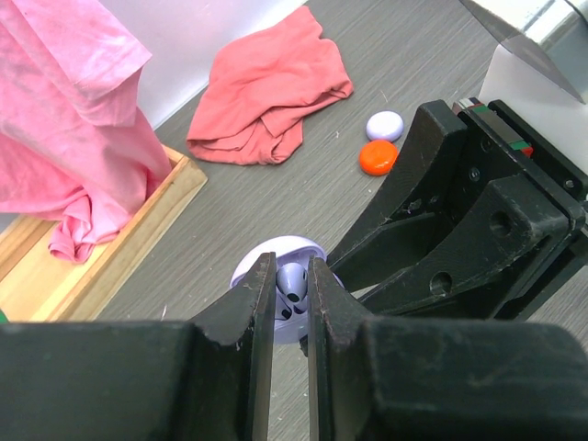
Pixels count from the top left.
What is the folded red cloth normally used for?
A cloth like this is normally used for wiping or drying things.

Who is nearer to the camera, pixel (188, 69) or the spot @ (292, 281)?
The spot @ (292, 281).

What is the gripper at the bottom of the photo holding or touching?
A pale, rounded object with dark marks

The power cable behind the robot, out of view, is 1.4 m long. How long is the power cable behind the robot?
1.4 m

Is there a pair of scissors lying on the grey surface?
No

